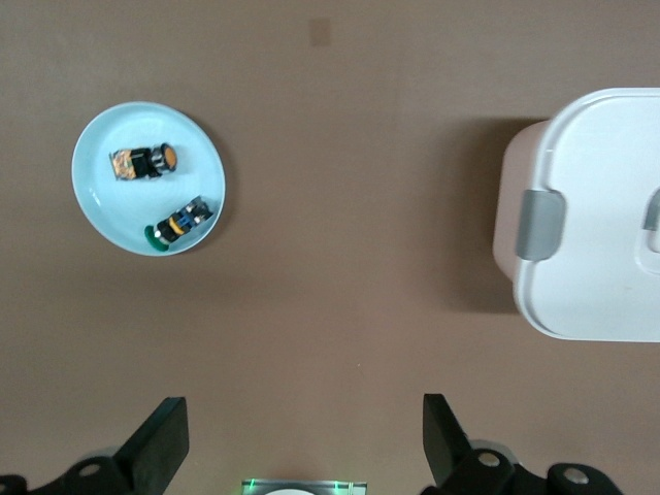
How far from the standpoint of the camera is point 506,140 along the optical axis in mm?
488

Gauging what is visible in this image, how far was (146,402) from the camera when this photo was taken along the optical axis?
0.58m

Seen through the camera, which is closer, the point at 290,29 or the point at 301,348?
the point at 290,29

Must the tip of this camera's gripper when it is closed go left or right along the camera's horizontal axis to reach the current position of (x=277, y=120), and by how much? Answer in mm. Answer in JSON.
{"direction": "left", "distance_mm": 56}

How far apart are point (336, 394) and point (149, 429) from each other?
0.49 metres

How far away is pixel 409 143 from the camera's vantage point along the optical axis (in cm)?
48.8

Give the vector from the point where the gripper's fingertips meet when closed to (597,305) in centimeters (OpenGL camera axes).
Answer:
(26.5, 1.0, -21.7)

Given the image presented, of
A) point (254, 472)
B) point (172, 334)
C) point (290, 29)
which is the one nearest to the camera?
point (290, 29)

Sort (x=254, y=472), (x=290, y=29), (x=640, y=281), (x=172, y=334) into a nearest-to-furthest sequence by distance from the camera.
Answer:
1. (x=640, y=281)
2. (x=290, y=29)
3. (x=172, y=334)
4. (x=254, y=472)

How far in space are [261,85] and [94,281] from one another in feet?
1.12

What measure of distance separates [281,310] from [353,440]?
0.781ft

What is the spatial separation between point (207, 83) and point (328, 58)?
14.5 cm

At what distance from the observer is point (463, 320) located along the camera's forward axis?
55.3cm

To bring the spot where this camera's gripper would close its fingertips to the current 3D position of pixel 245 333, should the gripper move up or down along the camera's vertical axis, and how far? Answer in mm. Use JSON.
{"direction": "down", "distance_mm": 51}

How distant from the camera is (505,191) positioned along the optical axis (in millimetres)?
460

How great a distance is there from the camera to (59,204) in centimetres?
50.6

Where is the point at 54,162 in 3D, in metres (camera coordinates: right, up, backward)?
(-0.346, 0.111, -0.492)

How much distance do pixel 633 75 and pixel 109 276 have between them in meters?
0.70

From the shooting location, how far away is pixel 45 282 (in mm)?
533

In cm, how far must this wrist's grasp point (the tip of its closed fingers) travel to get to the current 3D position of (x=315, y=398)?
44.8

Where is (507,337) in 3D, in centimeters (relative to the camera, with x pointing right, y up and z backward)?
(24.6, -12.1, -56.0)

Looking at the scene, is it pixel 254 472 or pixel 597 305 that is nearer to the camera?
pixel 597 305

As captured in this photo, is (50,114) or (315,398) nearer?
(50,114)

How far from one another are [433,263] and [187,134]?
0.35 meters

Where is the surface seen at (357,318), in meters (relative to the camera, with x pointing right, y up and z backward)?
(0.033, -0.091, -0.551)

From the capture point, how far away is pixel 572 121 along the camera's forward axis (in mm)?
337

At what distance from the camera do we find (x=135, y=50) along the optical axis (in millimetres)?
458
